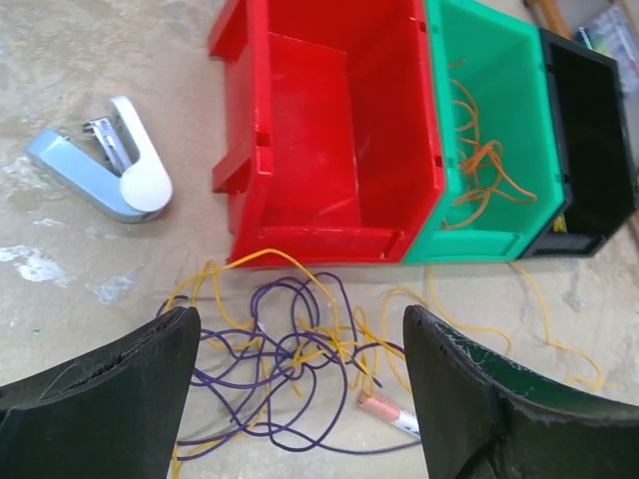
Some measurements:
Under 70 centimetres from my fingertips to the green bin located at (x=481, y=39)?
A. Yes
B. No
A
How far left/right must the TCP travel to sit in line with the small stapler located at (x=126, y=189)?
A. left 9.2 centimetres
B. right 9.2 centimetres
A
Forward distance along the gripper's pointing direction, fingertips to the black bin located at (x=584, y=85)?
A. 15.4 centimetres
B. 29.7 centimetres
B
how far forward along the gripper's axis is the small stapler located at (x=126, y=189) relative to the finger tips
A. 17.9 centimetres
B. 37.7 centimetres
C. 8.5 centimetres
C
How much do the fingers need to go left or right to get in line with the red bin located at (x=328, y=174)?
right 1.3 centimetres
